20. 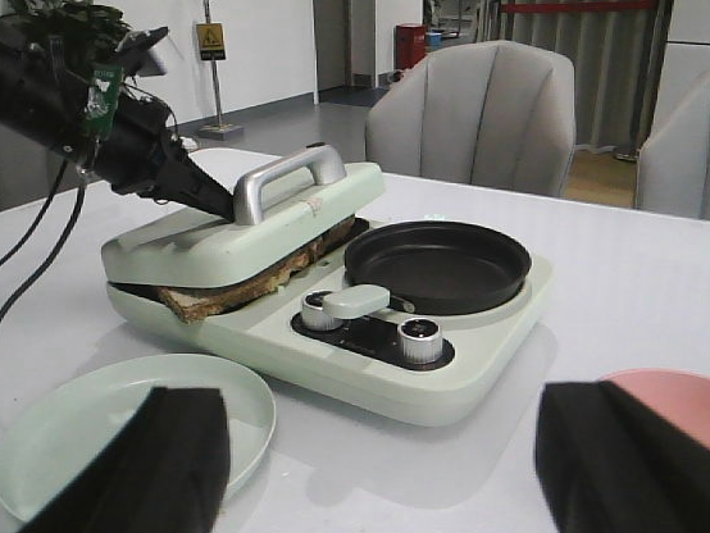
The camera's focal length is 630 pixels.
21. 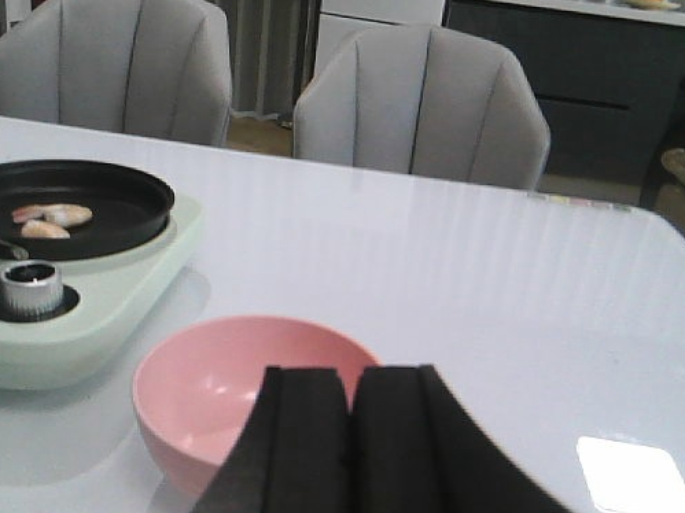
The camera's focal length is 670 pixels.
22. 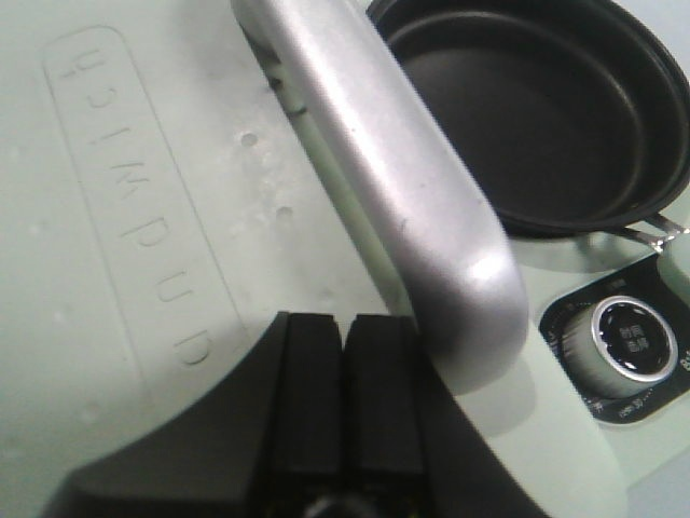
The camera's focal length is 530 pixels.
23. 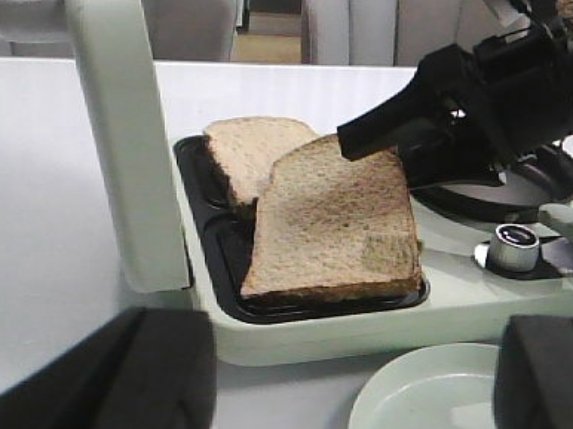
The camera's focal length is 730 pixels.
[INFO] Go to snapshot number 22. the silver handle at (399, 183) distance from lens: 106 mm.
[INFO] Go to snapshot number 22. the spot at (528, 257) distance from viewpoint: 218 mm.
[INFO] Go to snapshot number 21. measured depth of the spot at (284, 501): 82 mm.
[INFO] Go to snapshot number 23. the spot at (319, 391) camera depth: 455 mm.
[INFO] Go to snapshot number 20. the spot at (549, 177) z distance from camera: 1255 mm.
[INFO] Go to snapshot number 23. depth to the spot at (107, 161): 342 mm.
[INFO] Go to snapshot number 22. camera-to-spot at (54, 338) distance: 134 mm.
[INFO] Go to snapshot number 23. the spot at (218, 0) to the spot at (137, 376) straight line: 1209 mm.
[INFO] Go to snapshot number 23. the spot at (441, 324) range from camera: 451 mm.
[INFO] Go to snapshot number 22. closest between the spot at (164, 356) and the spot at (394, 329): The spot at (394, 329).
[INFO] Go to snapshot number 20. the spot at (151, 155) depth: 445 mm.
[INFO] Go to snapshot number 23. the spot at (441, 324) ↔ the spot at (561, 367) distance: 362 mm.
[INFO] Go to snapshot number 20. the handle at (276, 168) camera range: 534 mm.
